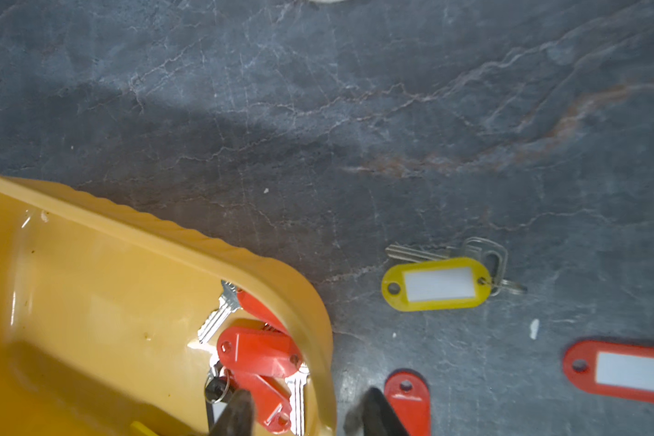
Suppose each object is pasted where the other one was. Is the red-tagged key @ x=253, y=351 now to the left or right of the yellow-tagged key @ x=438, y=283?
Right.

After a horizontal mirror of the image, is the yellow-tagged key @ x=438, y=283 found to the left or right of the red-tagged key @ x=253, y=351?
Left.

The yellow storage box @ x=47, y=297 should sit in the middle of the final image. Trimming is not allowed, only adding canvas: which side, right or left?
Left.

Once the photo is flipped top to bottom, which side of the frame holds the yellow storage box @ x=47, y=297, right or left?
Left.

